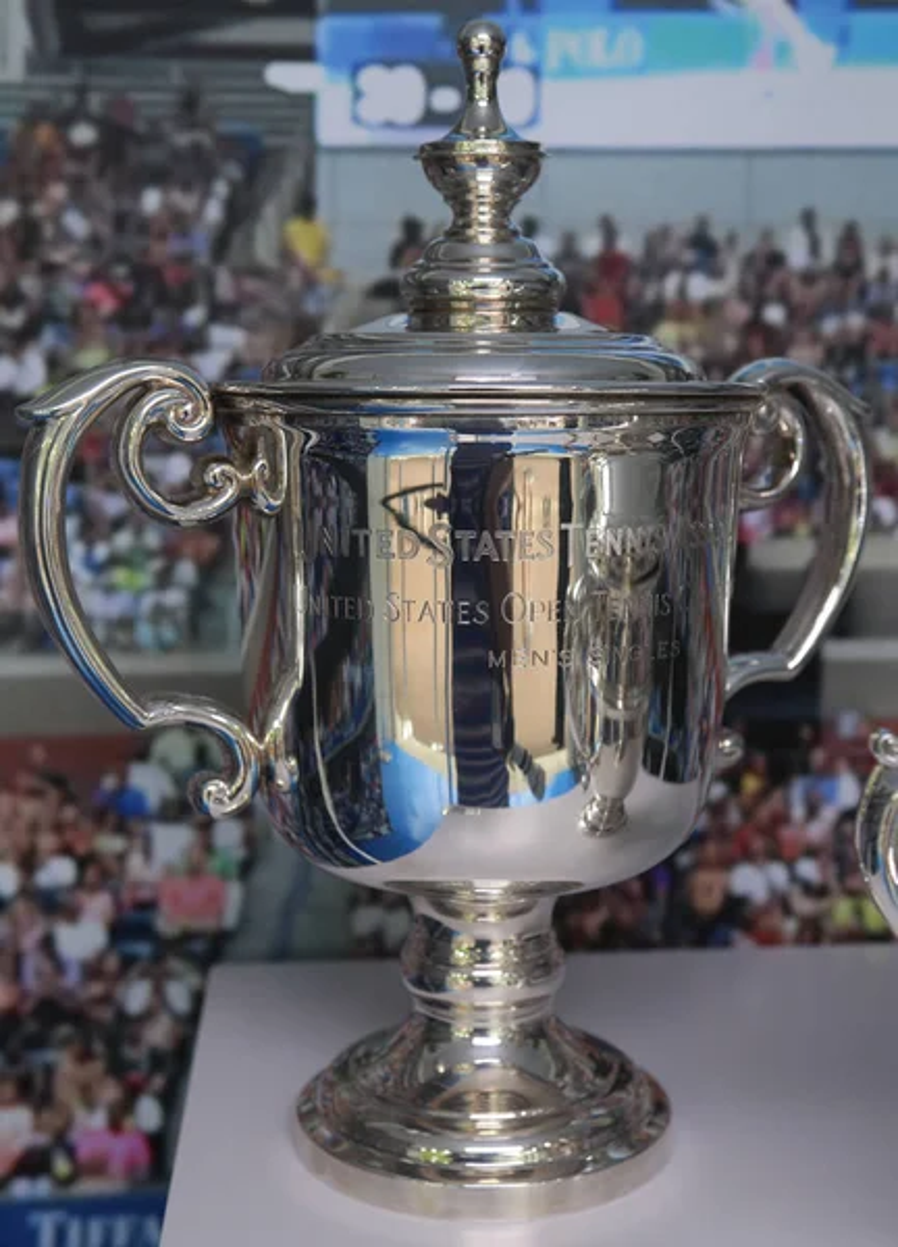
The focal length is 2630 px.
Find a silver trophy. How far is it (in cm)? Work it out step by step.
Pixel: (472, 653)
Edges: (464, 30), (489, 1210)
Span in the image = sqrt((489 - 464)**2 + (1210 - 30)**2) = 1180 px
Physical span ~ 47.3 cm
Depth = focal length * physical span / span in the image = 2630 * 47.3 / 1180 = 105.4 cm
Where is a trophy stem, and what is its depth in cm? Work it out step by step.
Pixel: (485, 1077)
Edges: (414, 894), (551, 1210)
Span in the image = sqrt((551 - 414)**2 + (1210 - 894)**2) = 344 px
Physical span ~ 14.4 cm
Depth = focal length * physical span / span in the image = 2630 * 14.4 / 344 = 110.1 cm
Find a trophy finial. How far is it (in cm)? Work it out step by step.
Pixel: (483, 215)
Edges: (479, 19), (483, 327)
Span in the image = sqrt((483 - 479)**2 + (327 - 19)**2) = 308 px
Physical span ~ 12.6 cm
Depth = focal length * physical span / span in the image = 2630 * 12.6 / 308 = 107.6 cm
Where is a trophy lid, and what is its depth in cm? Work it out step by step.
Pixel: (485, 287)
Edges: (460, 34), (502, 387)
Span in the image = sqrt((502 - 460)**2 + (387 - 34)**2) = 355 px
Physical span ~ 14.5 cm
Depth = focal length * physical span / span in the image = 2630 * 14.5 / 355 = 107.4 cm
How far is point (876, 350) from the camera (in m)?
1.317
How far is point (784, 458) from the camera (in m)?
1.150
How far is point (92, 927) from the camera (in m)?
1.328
